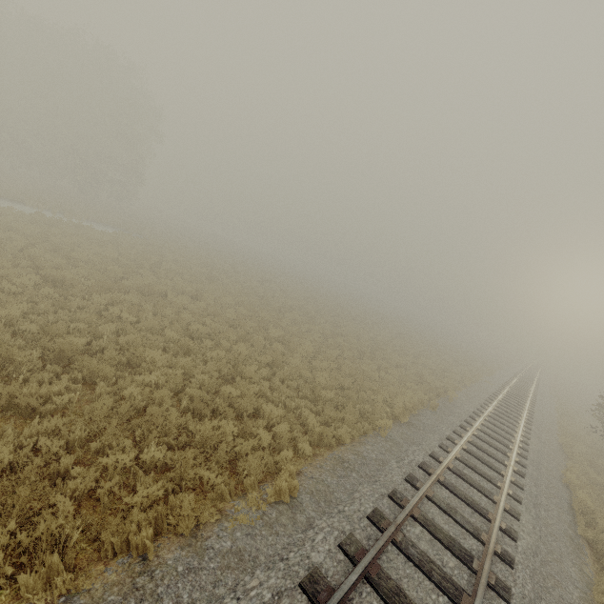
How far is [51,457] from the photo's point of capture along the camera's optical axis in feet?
17.8

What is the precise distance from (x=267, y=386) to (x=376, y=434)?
392cm

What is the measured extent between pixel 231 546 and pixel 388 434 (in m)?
6.80

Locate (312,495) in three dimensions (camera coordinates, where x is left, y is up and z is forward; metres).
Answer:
(-0.21, -3.99, 6.26)

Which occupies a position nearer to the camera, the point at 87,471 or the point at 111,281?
the point at 87,471

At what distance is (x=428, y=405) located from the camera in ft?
48.4

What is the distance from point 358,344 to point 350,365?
5.20 m

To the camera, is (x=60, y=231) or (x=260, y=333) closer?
(x=260, y=333)

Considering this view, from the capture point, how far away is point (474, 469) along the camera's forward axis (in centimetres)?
961

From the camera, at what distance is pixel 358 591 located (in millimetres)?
4617

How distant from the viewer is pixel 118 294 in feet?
39.7

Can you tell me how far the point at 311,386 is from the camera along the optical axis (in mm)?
12089

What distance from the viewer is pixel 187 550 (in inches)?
175

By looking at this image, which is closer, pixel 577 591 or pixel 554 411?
pixel 577 591

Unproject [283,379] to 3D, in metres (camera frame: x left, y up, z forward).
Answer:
(0.70, -2.99, 11.67)

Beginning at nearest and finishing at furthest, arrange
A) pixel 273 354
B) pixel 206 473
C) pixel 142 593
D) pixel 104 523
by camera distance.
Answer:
pixel 142 593
pixel 104 523
pixel 206 473
pixel 273 354

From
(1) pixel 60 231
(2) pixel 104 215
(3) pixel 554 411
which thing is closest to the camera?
(1) pixel 60 231

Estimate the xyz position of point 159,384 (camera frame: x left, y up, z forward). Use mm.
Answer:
(3922, -2283, 8428)

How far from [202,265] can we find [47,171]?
2712 centimetres
